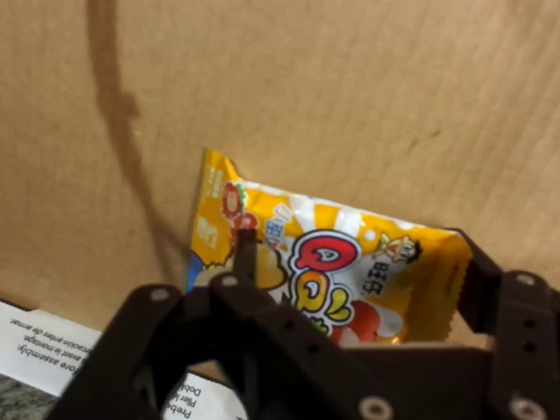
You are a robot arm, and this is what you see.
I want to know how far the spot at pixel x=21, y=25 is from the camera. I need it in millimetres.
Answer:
Maybe 170 mm.
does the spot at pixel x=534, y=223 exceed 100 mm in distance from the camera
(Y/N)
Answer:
Y.
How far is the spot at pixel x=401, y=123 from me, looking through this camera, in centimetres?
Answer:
15.7 cm, roughly.
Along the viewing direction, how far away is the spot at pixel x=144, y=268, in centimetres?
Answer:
I'd say 20.3 cm.
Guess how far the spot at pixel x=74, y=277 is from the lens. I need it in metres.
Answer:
Around 0.214 m.
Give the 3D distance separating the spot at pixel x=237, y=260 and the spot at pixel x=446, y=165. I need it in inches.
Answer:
About 3.4 in apart.
